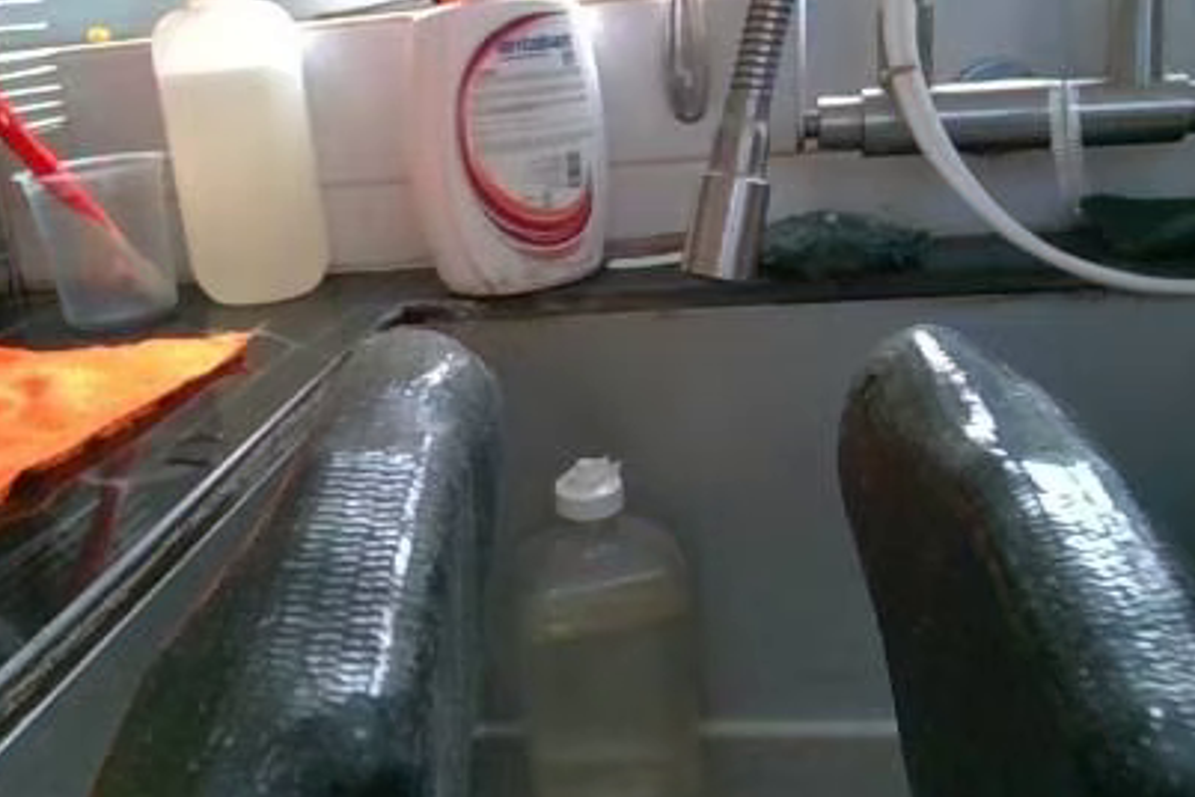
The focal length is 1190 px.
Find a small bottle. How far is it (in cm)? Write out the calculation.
Pixel: (610, 667)
Opposite edges: (521, 646), (690, 637)
Size in pixels = √((690 − 521)² + (646 − 637)²) = 169 px
Actual size ≈ 7.4 cm
Depth = focal length × actual size / size in pixels = 1190 × 7.4 / 169 = 52.1 cm
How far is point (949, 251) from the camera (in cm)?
52.5
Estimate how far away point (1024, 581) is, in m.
0.066
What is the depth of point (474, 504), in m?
0.079
